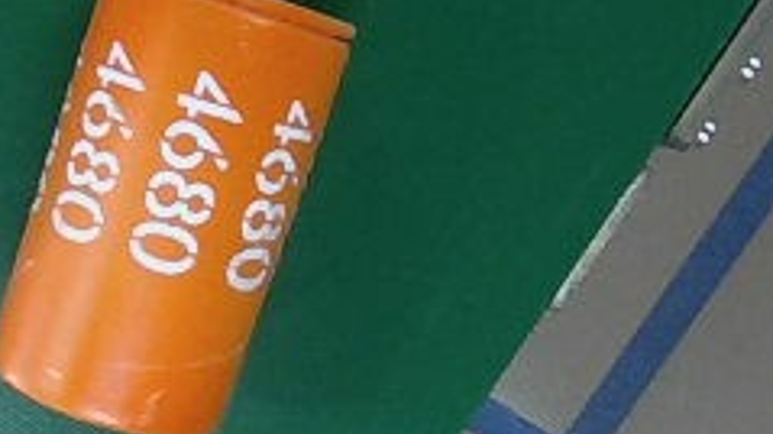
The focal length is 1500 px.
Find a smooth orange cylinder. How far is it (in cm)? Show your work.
Position in the image: (208, 79)
Edges: (46, 164), (282, 243)
Span in pixels = sqrt((282 - 46)^2 + (243 - 164)^2) = 249 px
True span ≈ 4.5 cm
Distance = focal length * true span / span in pixels = 1500 * 4.5 / 249 = 27.1 cm
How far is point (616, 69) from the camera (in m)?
0.286
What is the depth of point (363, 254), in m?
0.296
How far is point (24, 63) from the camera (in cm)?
29.4
